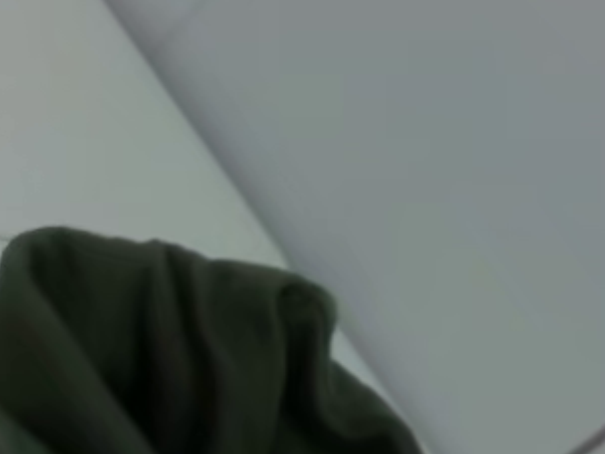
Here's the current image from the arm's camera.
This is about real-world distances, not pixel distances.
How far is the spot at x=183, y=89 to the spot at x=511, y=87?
around 21.8 cm
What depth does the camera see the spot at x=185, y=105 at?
around 80.7 cm
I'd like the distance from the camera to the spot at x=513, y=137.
around 71.1 cm
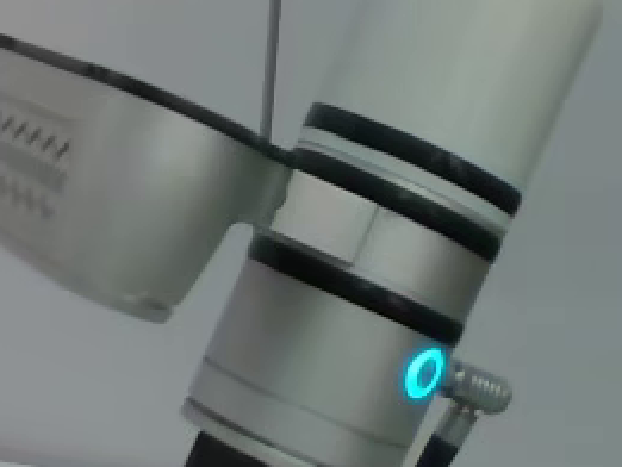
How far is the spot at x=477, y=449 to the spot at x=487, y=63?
around 48.7 cm
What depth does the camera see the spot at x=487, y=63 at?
around 34.5 cm
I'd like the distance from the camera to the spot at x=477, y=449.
around 80.2 cm
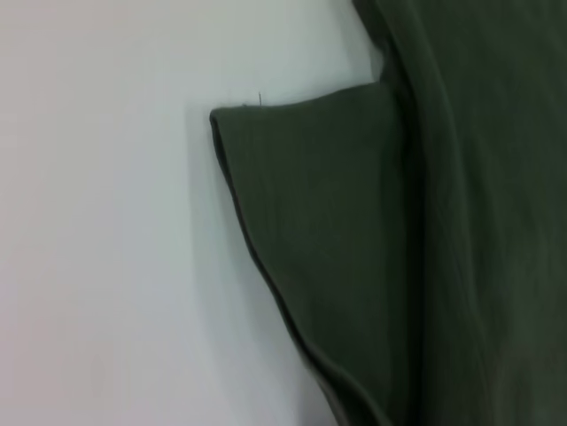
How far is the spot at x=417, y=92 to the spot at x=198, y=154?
around 10.3 cm
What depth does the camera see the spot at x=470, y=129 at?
around 25.7 cm
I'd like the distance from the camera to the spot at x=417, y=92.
around 24.2 cm
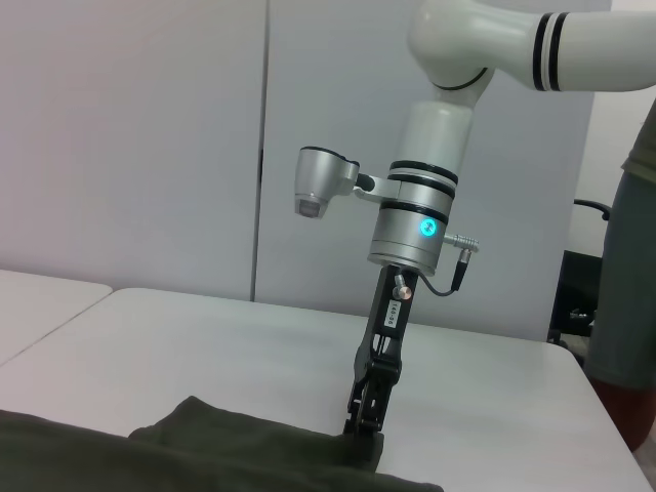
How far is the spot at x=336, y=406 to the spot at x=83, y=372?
around 24.5 cm
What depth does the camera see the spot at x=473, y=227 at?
around 77.9 cm
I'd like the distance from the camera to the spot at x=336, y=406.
around 58.1 cm
